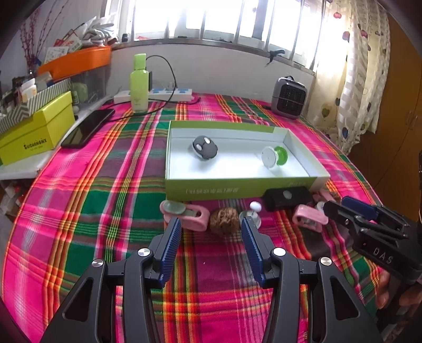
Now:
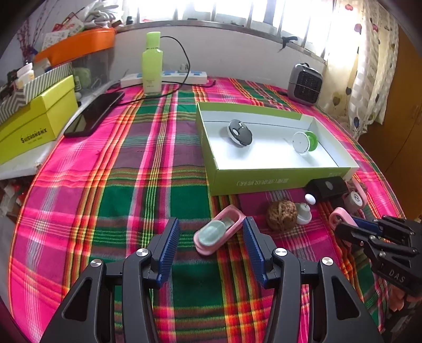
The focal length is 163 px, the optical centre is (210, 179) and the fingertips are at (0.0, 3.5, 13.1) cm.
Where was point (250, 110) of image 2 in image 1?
[222, 126]
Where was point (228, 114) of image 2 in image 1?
[199, 130]
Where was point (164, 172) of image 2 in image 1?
[134, 181]
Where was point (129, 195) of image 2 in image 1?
[105, 198]
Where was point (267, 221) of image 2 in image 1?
[210, 226]
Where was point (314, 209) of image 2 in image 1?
[269, 217]
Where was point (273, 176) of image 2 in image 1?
[222, 185]
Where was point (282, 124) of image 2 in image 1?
[256, 138]
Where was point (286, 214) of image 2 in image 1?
[223, 220]
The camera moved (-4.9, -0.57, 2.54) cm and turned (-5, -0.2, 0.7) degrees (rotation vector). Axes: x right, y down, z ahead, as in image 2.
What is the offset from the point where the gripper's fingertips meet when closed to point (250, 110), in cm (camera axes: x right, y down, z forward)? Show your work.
Match in image 1: (222, 126)
Lens distortion: too large to triangulate
Depth ≈ 24.4 cm
Right of the camera ≈ 6.5 cm
Down from the camera ≈ -11.3 cm
Offset = (right, down, depth) − fingertips = (6.5, -11.3, 24.4) − (0.0, 3.5, 13.1) = (6.5, -14.8, 11.3) cm
If I closed now, would that point be between the fingertips? no
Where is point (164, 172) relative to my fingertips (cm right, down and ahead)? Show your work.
Match in image 1: (134, 181)
Lens distortion: too large to triangulate
Depth ≈ 17.2 cm
Right of the camera ≈ -5.0 cm
Down from the camera ≈ -0.7 cm
Offset = (right, down, depth) − fingertips = (-5.0, -0.7, 17.2) − (0.0, 3.5, 13.1) = (-5.0, -4.2, 4.1) cm
If I closed now, would that point be between the fingertips? no
